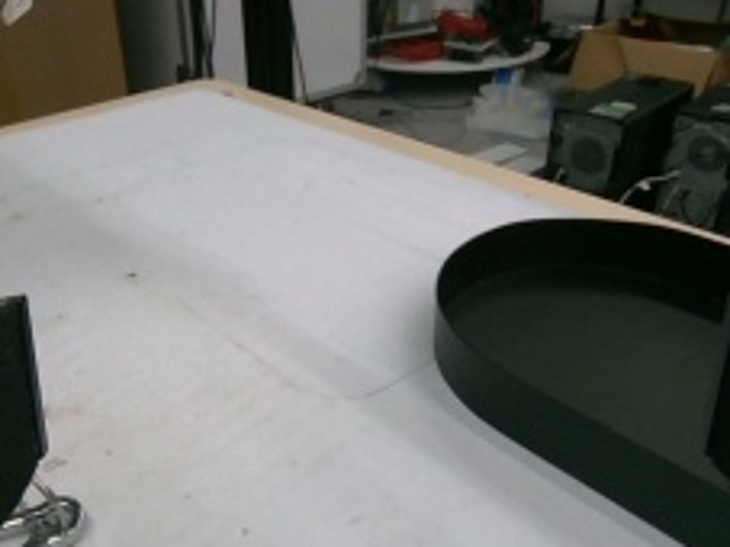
Operator: If I drew a straight line from the carabiner at x=30, y=529 to the black oval tray at x=609, y=342, how long would it be (mm)?
Robot: 255mm
Operator: How much is the distance from the spot at pixel x=557, y=468 to the spot at pixel x=329, y=429 (mm)?
Robot: 87mm
Operator: Give me the depth of the black oval tray at x=609, y=342. Give it in mm.
Robot: 332mm
Operator: Find which of the carabiner at x=30, y=529 and the spot at pixel x=329, y=429 lies farther from the camera.
Robot: the spot at pixel x=329, y=429
